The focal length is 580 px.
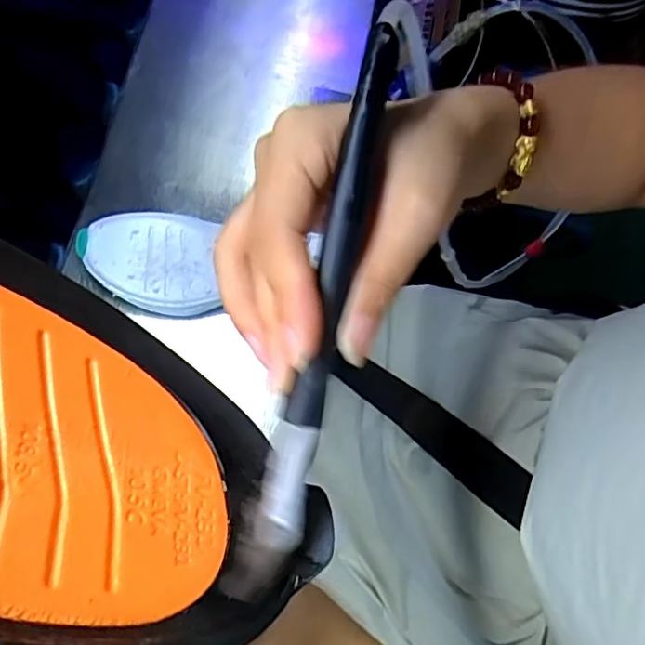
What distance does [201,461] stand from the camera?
0.200 m

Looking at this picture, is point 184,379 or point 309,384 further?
point 184,379

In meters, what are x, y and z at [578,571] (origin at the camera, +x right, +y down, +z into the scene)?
(0.109, 0.106, 0.245)

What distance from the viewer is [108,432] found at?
18.5 cm

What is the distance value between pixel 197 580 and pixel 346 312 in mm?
92

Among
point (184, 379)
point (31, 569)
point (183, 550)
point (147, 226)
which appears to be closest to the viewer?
point (31, 569)

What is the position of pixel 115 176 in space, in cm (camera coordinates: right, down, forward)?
(-19.6, -13.9, 54.8)

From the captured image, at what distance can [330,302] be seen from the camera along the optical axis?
181mm

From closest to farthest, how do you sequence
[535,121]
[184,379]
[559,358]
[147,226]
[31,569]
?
[31,569]
[184,379]
[535,121]
[559,358]
[147,226]

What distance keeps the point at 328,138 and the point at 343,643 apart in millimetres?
176

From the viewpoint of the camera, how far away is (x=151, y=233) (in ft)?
1.696

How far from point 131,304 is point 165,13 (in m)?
0.302

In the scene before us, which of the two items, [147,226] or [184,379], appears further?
[147,226]

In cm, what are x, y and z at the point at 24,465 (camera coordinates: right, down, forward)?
(-8.2, 3.9, 15.9)

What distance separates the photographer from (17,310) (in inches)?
7.27

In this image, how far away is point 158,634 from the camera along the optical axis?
152 millimetres

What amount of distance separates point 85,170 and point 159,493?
49.3 cm

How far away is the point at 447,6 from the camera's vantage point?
75.7 centimetres

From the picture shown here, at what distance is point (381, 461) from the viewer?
47.4 centimetres

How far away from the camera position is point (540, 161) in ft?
0.851

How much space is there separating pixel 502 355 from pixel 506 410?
4.0 centimetres

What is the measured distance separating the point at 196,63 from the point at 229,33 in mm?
45

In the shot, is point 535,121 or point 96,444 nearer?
point 96,444
